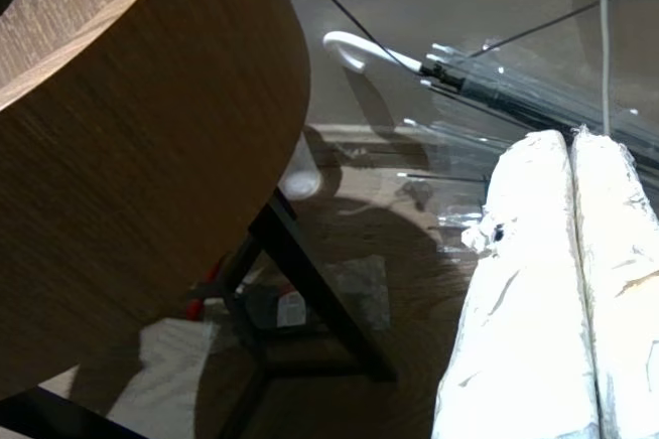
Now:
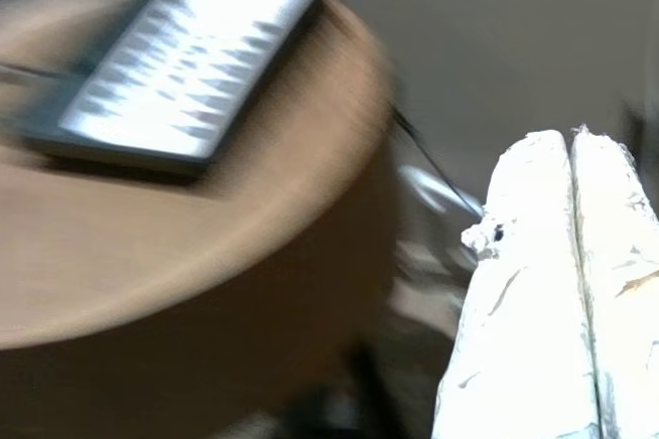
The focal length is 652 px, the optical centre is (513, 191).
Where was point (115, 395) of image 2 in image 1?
out of view
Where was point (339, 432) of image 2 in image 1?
[285, 330]
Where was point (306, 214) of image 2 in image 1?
[114, 32]
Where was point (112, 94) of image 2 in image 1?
out of view
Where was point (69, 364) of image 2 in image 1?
out of view
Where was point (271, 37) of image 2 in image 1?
out of view
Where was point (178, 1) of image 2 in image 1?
out of view
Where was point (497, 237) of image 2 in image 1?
on the gripper
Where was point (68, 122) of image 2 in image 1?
out of view
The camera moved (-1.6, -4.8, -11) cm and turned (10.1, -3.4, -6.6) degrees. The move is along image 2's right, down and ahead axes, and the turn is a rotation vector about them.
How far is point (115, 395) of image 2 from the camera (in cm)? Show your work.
In image 1: out of view, so can't triangulate
Depth by eye ≈ 37.3 cm
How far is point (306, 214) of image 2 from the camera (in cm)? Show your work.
In image 1: (114, 32)
Lens distortion: small
With the camera's turn undone = (114, 32) rotated by (-10.1, 3.4, 6.6) degrees = (190, 113)
Disparity in x = 190 - 306 = -116 px
Pixels from centre = 190 - 513 = -323 px
Depth = (focal length * move right - pixels from centre * move ahead) / disparity = (652 * (-1.6) - (-323) * (-11)) / (-116) = (-1043.2 - 3553) / (-116) = -4596.2 / (-116) = 39.6 cm
